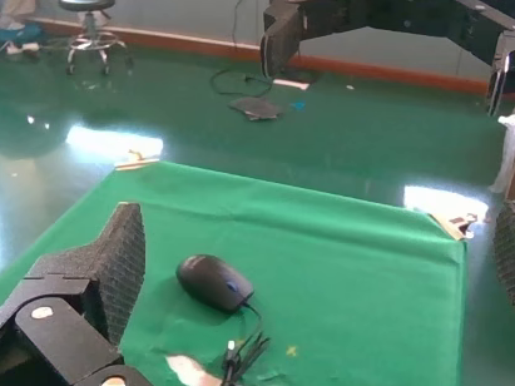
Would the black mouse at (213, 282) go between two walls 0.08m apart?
yes
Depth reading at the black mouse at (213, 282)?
about 0.657m
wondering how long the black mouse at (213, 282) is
about 0.091m
